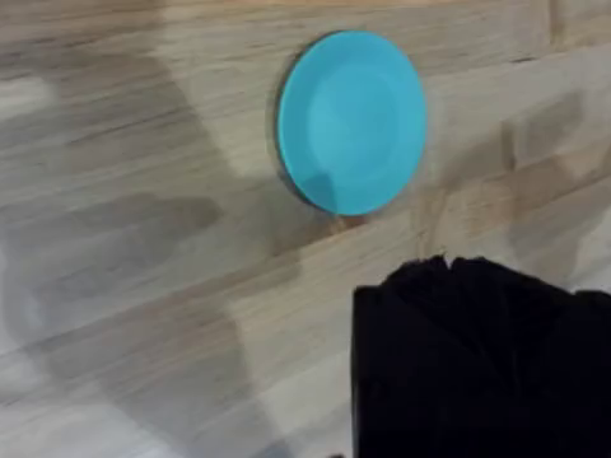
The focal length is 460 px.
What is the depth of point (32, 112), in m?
0.210
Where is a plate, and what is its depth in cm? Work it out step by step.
Position in the image: (350, 125)
Opposite edges: (351, 31), (351, 214)
Span in pixels = 214 − 31 = 183 px
True span ≈ 11.4 cm
Depth = focal length × true span / span in pixels = 460 × 11.4 / 183 = 28.7 cm
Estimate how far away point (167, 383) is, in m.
0.276
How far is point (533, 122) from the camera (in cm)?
40.7
